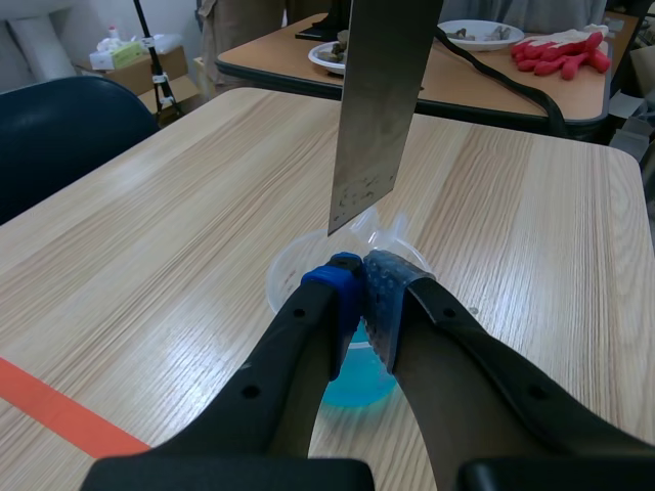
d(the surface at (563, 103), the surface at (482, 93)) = 115 mm
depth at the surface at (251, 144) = 525 mm
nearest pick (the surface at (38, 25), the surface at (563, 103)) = the surface at (563, 103)
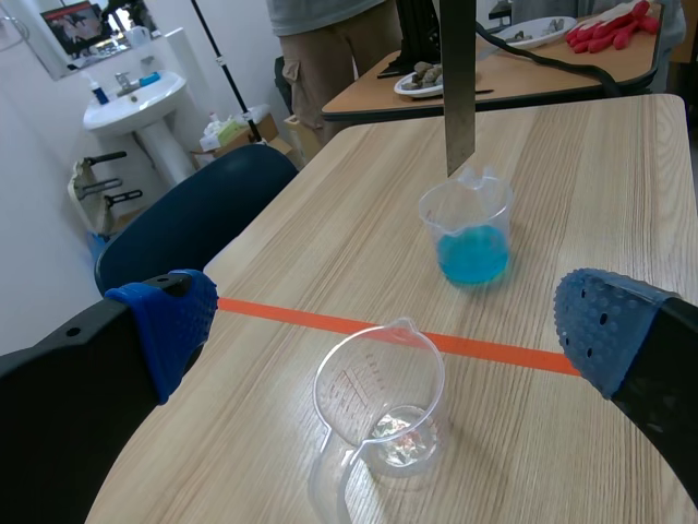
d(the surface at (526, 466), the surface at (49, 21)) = 2745 mm
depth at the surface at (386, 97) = 963 mm
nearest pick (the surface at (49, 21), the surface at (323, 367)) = the surface at (323, 367)
